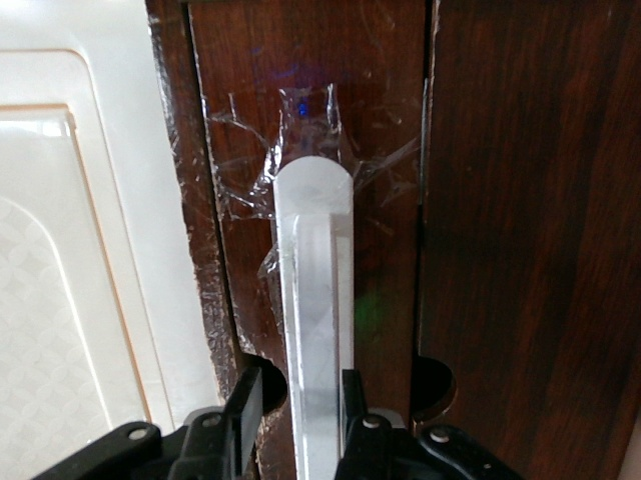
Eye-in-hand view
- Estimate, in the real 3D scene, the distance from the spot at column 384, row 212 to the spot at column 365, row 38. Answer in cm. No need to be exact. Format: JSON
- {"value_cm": 6}
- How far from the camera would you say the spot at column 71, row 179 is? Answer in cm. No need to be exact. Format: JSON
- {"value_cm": 16}
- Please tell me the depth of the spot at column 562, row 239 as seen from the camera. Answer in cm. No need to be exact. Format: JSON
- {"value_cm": 16}
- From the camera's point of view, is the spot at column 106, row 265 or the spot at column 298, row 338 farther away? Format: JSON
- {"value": "spot at column 106, row 265"}
